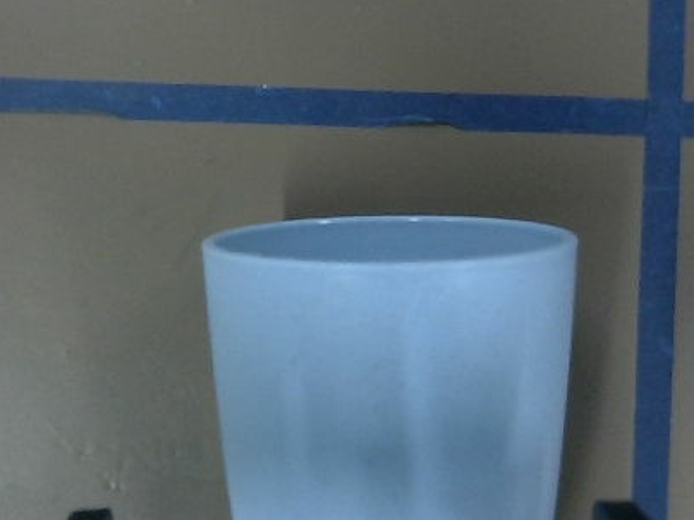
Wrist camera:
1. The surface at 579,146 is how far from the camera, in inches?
8.5
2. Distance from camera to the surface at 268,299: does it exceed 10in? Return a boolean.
False
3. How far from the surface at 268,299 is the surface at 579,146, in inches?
4.2
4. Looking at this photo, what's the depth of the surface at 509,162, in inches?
8.4
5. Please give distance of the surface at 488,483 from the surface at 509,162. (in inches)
3.6
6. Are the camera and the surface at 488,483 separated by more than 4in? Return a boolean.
True
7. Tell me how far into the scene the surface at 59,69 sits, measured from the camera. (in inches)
8.0
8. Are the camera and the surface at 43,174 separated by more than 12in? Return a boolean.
False
